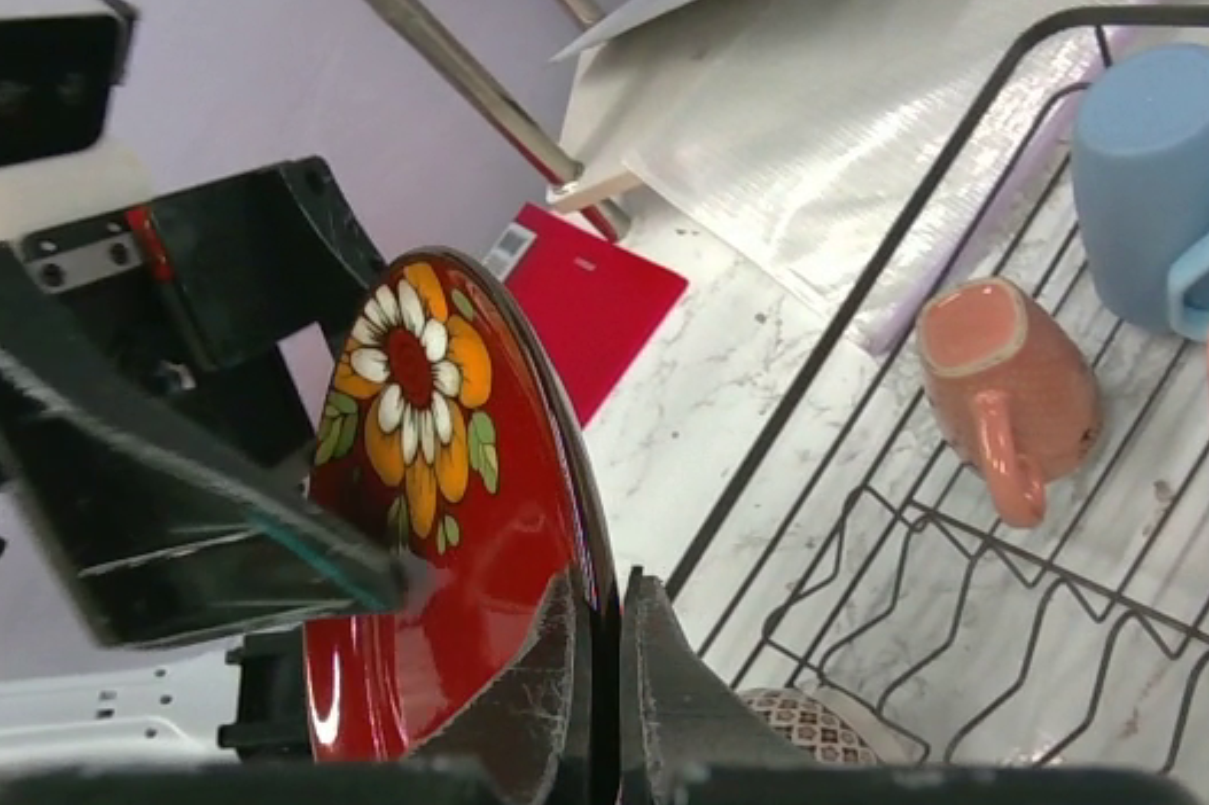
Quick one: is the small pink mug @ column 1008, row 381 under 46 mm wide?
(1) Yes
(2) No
2
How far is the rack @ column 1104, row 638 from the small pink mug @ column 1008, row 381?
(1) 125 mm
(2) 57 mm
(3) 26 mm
1
